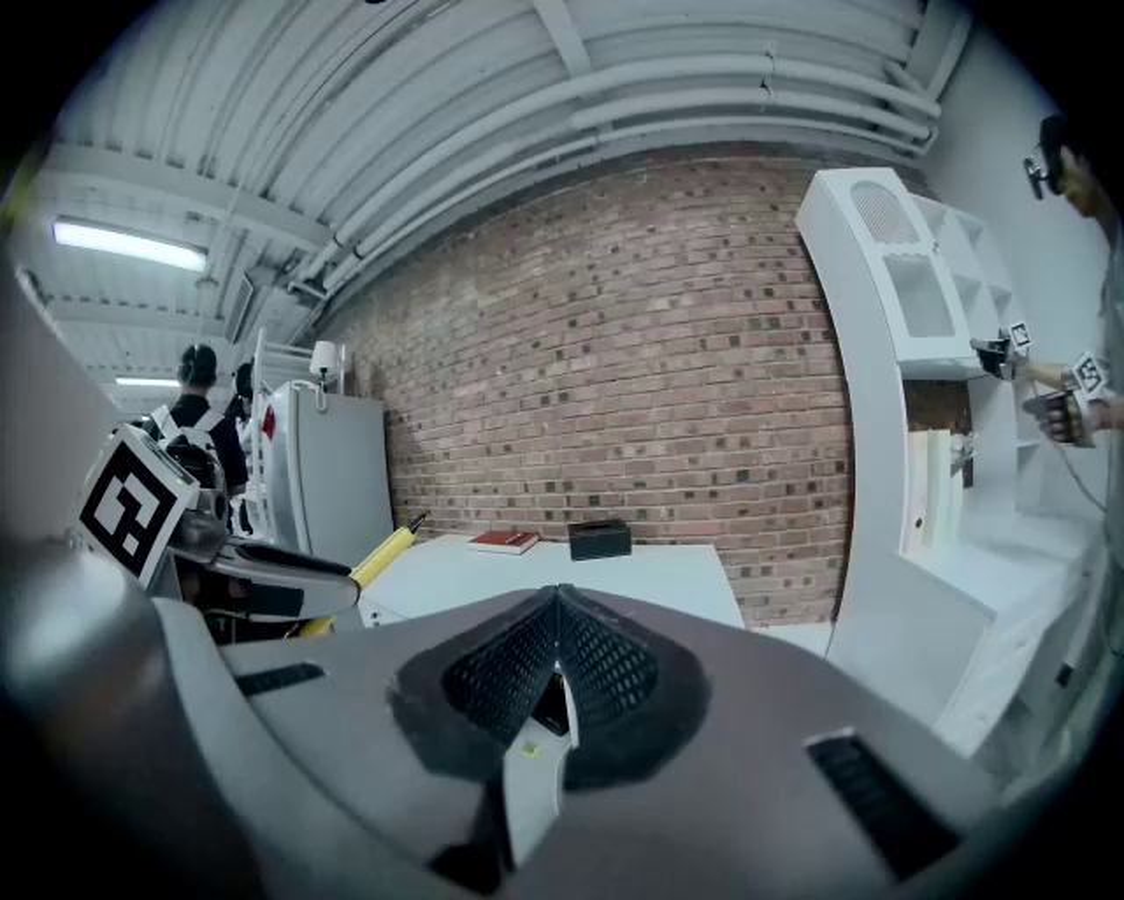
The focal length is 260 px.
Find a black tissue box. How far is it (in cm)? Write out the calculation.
Location: (590, 538)
Edges: (569, 543), (630, 535)
Span in pixels = √((630 − 569)² + (543 − 535)²) = 62 px
Physical span ≈ 19.7 cm
Distance from the camera = focal length × physical span / span in pixels = 260 × 19.7 / 62 = 82.6 cm
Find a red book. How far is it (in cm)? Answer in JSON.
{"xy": [494, 542], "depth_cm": 97.1}
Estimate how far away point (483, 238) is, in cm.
112.9
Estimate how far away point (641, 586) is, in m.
0.611
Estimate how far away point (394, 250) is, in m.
1.413
